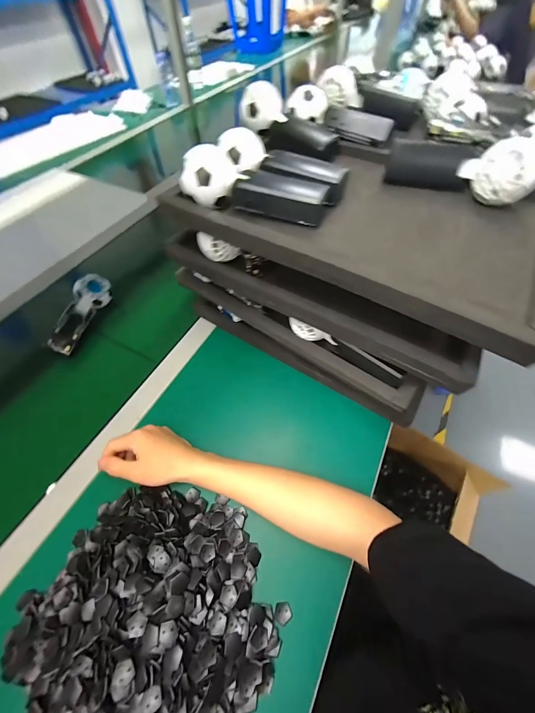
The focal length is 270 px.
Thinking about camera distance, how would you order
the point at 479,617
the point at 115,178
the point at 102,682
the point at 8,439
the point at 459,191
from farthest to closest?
the point at 115,178 > the point at 8,439 > the point at 459,191 > the point at 102,682 > the point at 479,617

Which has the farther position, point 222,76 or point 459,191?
point 222,76

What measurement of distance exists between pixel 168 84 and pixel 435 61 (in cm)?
119.7

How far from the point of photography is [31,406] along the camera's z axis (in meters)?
0.686

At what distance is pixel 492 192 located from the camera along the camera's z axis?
12.70 inches

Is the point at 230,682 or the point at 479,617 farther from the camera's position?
the point at 230,682

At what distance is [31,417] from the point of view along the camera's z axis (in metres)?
0.676

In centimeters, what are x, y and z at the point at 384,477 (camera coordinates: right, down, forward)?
(38.8, 40.3, 90.7)

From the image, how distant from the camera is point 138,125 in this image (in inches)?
47.07

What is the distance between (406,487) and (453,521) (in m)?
0.163

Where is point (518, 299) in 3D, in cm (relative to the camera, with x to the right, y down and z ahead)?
(22.9, -5.2, 24.9)

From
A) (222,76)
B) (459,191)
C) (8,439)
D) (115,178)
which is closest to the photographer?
(459,191)

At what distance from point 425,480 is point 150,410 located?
909 mm

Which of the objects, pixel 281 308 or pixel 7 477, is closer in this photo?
pixel 281 308

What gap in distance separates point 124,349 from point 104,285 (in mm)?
134

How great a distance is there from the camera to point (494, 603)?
212mm

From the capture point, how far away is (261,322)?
1.410 ft

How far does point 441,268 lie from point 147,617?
0.452m

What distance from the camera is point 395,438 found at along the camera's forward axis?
3.006ft

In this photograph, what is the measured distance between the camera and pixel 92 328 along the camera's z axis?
1.747 feet

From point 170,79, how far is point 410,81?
144.9cm

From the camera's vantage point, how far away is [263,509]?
331mm

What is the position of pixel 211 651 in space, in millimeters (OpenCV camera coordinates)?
(-54, 288, 265)
